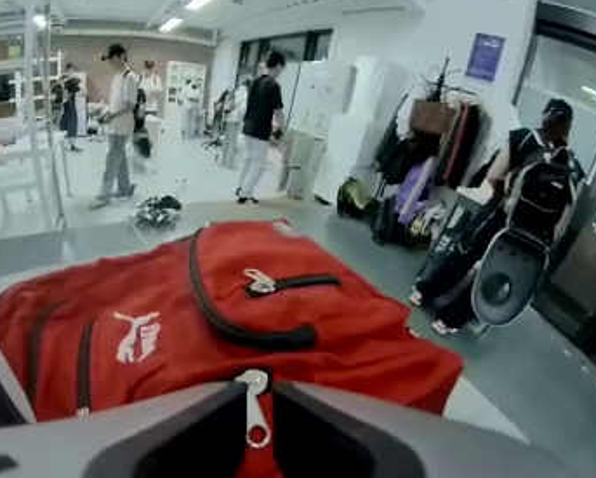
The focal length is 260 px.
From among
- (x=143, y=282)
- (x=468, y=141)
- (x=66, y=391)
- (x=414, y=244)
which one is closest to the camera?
(x=66, y=391)

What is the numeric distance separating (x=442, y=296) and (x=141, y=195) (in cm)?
289.2

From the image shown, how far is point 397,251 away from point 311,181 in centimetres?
135.4

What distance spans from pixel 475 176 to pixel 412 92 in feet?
2.940

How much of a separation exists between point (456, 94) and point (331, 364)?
8.901 ft

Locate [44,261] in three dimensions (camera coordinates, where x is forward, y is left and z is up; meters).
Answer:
(1.253, 1.670, -0.131)

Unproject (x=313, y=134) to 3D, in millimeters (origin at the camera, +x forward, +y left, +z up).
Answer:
(3095, -208, 1260)

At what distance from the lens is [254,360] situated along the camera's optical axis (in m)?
0.153

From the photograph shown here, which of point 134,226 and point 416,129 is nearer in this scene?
point 134,226

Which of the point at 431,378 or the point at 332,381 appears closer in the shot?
the point at 332,381

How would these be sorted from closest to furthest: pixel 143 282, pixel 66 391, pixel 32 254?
pixel 66 391 < pixel 143 282 < pixel 32 254

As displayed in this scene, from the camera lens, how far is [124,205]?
87.47 inches

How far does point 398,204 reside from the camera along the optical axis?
2.339 metres

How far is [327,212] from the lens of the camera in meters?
2.839

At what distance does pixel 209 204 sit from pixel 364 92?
199.5 cm

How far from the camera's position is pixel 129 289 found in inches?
10.39

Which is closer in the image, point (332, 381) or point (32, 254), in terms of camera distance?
point (332, 381)

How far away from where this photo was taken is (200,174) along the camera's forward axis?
334.1cm

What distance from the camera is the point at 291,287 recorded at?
8.50 inches

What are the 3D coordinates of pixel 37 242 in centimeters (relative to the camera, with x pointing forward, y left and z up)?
(137.6, 191.2, 0.1)

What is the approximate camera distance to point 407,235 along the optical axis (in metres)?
2.420

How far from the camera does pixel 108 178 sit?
7.009ft

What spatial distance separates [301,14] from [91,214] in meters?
4.171
